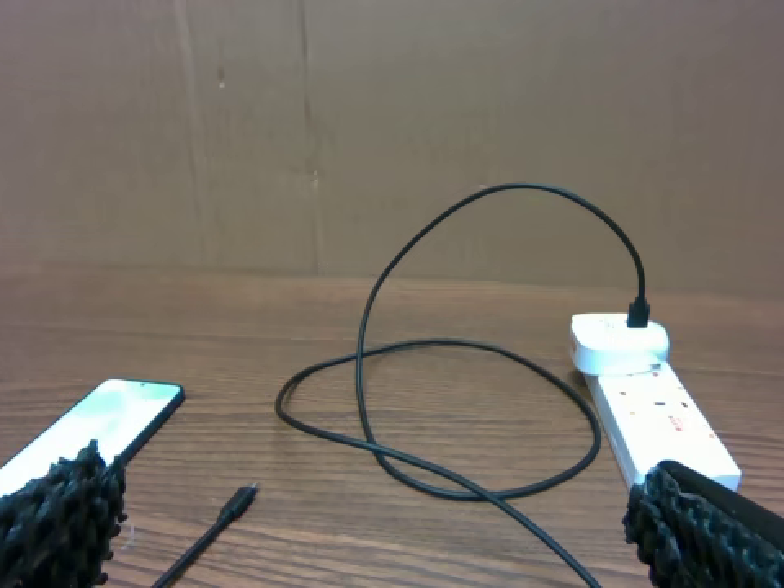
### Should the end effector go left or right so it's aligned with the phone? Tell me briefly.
It's left for the phone.

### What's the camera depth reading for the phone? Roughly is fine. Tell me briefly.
It's 0.40m away.

